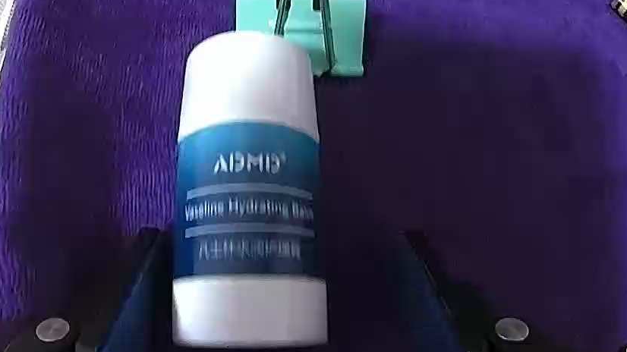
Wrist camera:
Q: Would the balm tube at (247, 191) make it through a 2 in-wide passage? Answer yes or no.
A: Yes.
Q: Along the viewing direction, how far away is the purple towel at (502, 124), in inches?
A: The purple towel at (502, 124) is at a depth of 5.9 in.
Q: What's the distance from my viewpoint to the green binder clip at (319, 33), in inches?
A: From the lens, the green binder clip at (319, 33) is about 5.7 in away.
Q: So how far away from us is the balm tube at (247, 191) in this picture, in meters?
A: From where the picture was taken, the balm tube at (247, 191) is about 0.099 m away.
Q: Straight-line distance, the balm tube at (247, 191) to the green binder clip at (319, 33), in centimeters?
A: The distance separating the balm tube at (247, 191) and the green binder clip at (319, 33) is roughly 6.6 cm.
